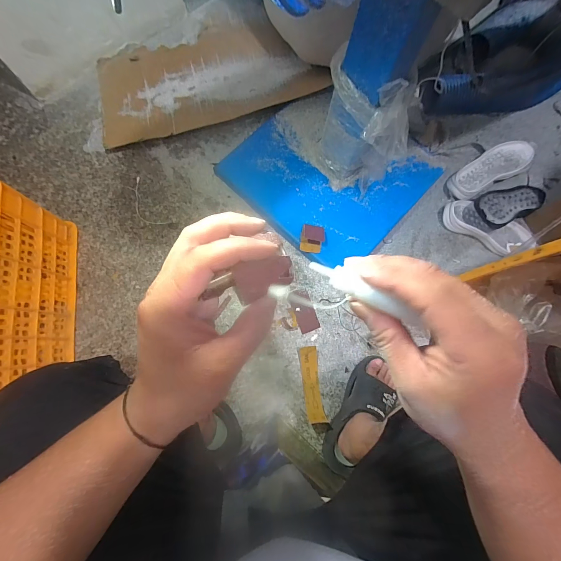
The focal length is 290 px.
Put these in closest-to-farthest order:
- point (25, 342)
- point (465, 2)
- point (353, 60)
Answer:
point (465, 2)
point (353, 60)
point (25, 342)

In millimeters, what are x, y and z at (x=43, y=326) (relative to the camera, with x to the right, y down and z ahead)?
(-612, 119, 753)

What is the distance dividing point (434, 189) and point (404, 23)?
1.819ft

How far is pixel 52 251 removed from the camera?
0.75 meters

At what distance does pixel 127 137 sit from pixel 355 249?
0.77 meters

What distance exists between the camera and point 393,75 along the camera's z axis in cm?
51.8

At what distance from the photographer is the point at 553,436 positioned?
68.0 cm

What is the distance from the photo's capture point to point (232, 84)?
93.9cm

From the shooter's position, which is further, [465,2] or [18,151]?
[18,151]

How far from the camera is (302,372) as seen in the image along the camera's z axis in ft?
2.54

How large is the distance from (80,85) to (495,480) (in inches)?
52.33

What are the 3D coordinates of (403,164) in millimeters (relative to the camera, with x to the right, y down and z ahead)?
(369, -349, 874)

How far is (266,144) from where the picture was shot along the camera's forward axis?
2.831ft

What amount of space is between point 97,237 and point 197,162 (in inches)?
14.45

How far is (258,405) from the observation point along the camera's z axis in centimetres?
75.6

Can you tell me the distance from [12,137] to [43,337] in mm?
632

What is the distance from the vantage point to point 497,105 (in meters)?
0.99

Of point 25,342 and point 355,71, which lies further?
point 25,342

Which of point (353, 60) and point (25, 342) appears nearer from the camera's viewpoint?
point (353, 60)

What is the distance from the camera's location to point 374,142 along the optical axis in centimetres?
60.1

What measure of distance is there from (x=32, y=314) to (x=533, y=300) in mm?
1159

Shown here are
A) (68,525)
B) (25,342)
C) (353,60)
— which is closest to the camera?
(68,525)

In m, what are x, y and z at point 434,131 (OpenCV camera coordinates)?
(0.485, -0.468, 0.916)
